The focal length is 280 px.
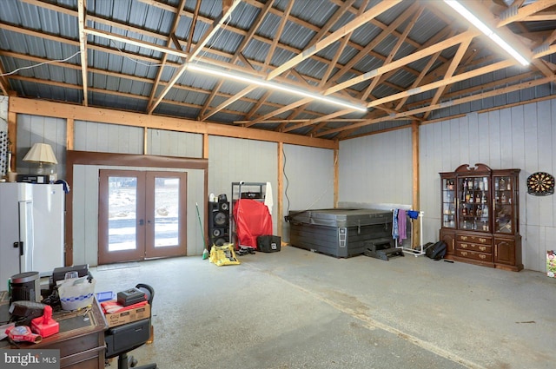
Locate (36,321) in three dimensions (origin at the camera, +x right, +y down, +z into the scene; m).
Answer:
(-1.37, 0.78, 1.61)

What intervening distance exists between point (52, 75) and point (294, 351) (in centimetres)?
656

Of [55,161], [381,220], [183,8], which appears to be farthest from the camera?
[381,220]

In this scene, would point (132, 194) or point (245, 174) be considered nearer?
point (132, 194)

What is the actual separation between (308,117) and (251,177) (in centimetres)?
255

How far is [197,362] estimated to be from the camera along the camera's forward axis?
2748mm

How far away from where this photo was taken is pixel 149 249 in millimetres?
6754

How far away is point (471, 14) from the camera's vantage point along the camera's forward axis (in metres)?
2.98

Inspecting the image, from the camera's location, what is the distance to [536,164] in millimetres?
5875

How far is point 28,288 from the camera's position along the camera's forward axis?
74.2 inches

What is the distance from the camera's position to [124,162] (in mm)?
6473

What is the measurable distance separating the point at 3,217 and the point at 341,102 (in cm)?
618

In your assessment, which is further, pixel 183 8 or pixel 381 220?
pixel 381 220

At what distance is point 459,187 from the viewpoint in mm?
6727

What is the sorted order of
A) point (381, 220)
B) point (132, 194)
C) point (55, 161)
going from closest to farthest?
point (55, 161)
point (132, 194)
point (381, 220)

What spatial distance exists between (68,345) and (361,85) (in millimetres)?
7432

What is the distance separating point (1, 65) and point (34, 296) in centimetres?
531

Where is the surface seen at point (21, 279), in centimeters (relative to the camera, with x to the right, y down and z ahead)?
(-170, 63, 188)

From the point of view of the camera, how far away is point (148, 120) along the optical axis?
687cm

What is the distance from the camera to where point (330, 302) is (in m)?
4.20

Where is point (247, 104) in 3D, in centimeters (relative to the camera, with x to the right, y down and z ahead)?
(-83, -215, 762)

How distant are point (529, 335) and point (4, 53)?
8522mm

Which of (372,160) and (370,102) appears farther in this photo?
(372,160)
